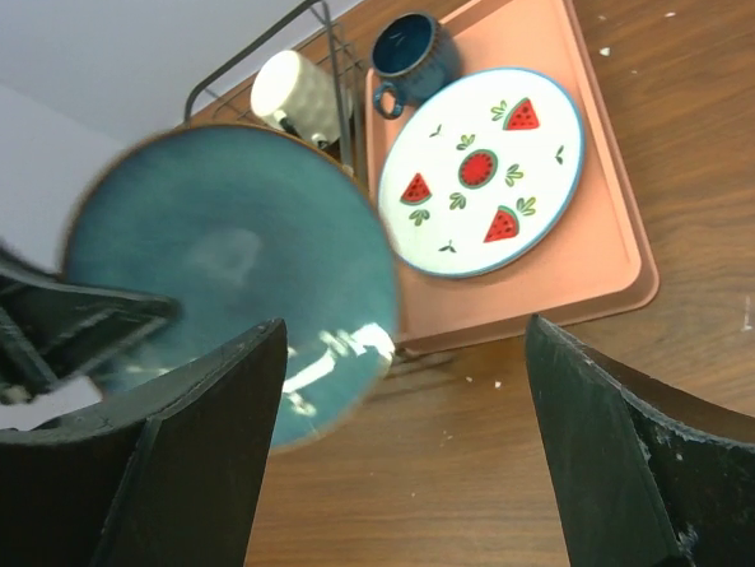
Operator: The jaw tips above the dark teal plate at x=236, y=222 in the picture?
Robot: no
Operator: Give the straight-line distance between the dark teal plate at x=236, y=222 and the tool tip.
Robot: 0.200 metres
